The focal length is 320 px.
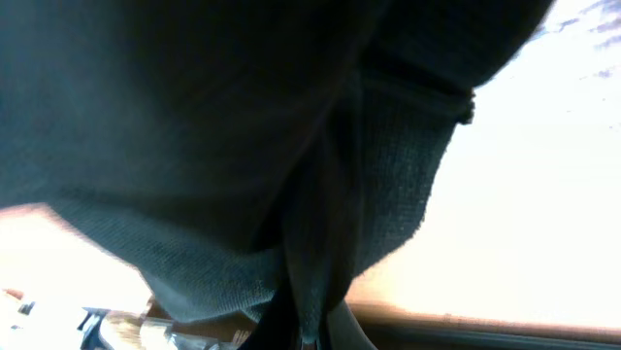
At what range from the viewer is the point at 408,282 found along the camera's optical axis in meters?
0.140

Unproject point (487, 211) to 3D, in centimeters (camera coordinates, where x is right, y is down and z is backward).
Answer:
(5.1, 1.0, -9.2)

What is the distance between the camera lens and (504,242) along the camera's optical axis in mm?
101

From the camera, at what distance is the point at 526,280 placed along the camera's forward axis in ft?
0.382

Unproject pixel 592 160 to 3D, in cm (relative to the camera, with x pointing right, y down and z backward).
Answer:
(6.3, -0.3, -7.0)

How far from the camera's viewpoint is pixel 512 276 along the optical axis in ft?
0.383

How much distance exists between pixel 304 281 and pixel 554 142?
0.217ft

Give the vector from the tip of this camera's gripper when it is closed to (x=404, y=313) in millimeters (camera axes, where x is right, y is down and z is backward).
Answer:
(51, 41, -76)

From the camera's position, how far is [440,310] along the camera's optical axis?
15.7 centimetres

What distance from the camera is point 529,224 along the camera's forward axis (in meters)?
0.092

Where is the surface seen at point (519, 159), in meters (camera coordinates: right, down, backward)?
(0.049, -0.004, -0.074)

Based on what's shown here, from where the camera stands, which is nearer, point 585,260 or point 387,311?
point 585,260

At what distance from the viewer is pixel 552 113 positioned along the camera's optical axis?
0.063m

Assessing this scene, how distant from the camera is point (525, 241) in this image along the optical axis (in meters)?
0.098

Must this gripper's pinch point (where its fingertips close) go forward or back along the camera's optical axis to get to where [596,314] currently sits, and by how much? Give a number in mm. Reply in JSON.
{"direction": "forward", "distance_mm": 30}

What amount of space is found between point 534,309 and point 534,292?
0.019 metres

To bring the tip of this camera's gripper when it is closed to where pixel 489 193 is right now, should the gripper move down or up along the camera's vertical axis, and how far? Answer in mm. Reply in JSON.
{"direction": "up", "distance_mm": 29}

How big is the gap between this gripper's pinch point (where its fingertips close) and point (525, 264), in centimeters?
7.6

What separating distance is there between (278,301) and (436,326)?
139mm

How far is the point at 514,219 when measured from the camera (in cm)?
9.1

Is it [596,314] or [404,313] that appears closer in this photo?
[596,314]

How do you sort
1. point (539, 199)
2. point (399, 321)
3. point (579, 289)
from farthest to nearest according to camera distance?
point (399, 321)
point (579, 289)
point (539, 199)

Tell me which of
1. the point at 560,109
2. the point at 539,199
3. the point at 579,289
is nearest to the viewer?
the point at 560,109

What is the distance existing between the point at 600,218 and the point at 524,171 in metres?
0.029

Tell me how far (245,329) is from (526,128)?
0.725 feet

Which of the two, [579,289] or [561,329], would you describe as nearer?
[579,289]
